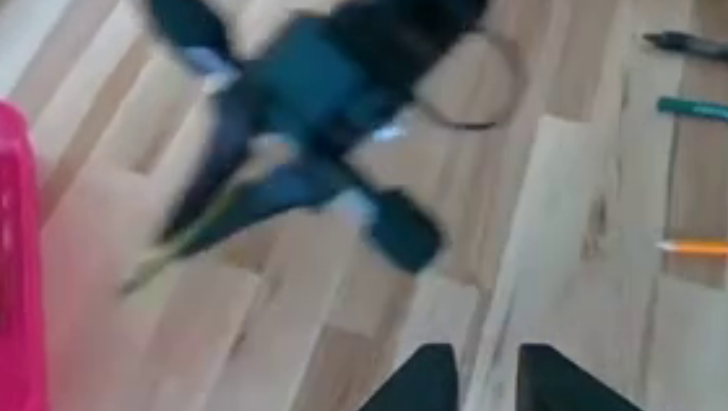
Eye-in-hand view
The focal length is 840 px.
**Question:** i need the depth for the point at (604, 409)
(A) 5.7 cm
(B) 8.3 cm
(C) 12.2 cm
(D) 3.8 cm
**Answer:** (B)

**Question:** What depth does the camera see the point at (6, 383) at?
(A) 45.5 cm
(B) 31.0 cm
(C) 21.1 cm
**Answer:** (A)

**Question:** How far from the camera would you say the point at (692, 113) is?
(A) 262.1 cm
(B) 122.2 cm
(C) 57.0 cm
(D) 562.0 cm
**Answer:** (C)

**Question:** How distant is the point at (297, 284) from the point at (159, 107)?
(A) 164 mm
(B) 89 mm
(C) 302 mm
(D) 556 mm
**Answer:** (A)

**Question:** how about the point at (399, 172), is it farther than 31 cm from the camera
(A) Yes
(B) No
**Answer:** (A)

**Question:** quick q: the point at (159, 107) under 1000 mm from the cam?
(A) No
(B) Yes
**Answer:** (B)

